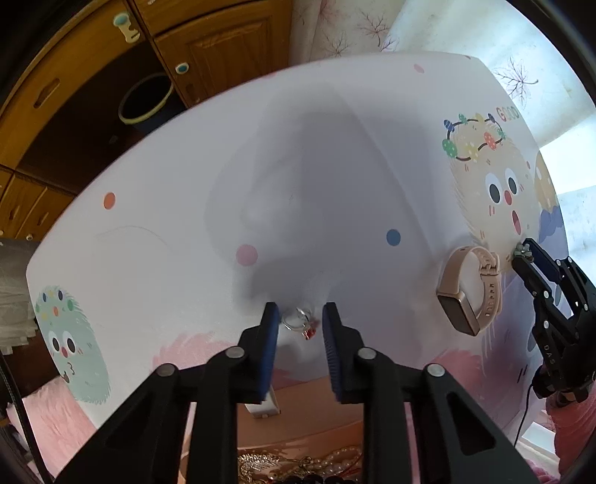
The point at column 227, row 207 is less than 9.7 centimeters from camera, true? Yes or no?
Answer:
No
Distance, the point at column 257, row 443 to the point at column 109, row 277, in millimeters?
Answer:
It comes to 141 millimeters.
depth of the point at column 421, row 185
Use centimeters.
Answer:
The camera is 13.9 centimeters from the point at column 421, row 185.
